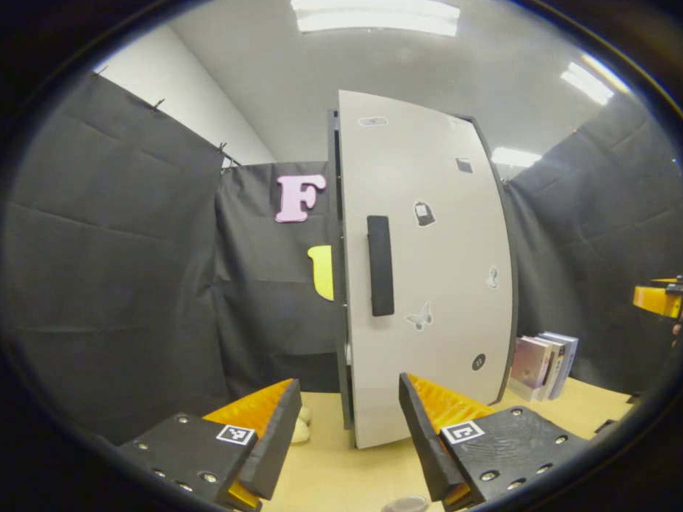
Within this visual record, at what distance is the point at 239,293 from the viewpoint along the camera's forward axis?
45.24 inches

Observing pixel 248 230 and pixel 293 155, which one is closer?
pixel 248 230

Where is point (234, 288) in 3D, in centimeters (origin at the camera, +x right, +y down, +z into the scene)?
(-57.2, 19.5, 115.2)

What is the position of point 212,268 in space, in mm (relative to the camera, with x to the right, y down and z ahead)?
(-711, 76, 1147)

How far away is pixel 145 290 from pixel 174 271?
0.19 metres

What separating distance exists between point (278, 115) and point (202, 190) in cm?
157.2

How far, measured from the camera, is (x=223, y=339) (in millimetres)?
1075

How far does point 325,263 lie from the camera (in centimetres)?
127.7

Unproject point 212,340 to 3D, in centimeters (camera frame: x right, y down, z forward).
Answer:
(-65.9, 49.1, 99.6)

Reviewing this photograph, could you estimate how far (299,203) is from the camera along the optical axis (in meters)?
1.39

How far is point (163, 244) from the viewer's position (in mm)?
837

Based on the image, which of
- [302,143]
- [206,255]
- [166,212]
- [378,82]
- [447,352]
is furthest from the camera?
[302,143]

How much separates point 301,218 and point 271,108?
1.65 metres

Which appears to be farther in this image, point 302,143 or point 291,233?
point 302,143

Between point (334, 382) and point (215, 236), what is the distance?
1136mm

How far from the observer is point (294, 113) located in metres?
2.04

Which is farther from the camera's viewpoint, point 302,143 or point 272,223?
point 302,143

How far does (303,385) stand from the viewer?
1.05m

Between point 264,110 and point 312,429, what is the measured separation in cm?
284.7

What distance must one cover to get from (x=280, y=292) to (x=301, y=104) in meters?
2.09

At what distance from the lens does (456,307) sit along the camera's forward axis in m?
0.32

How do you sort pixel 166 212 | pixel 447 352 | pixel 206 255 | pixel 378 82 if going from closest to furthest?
1. pixel 447 352
2. pixel 166 212
3. pixel 206 255
4. pixel 378 82

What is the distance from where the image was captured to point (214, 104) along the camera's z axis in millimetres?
1611
